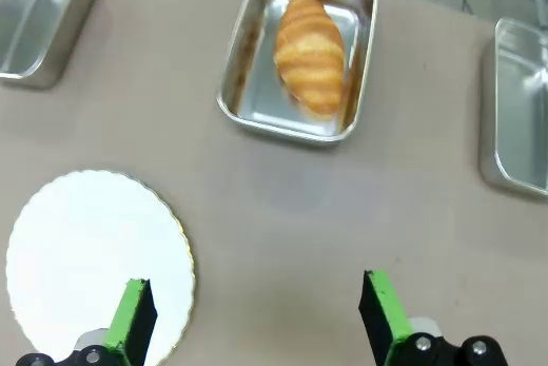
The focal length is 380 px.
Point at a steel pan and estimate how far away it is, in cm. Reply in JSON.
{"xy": [243, 78], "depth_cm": 37.6}
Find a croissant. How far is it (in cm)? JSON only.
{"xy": [310, 51], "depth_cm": 33.8}
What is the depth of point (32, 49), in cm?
43.2
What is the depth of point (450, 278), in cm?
33.0
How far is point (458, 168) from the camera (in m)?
0.35
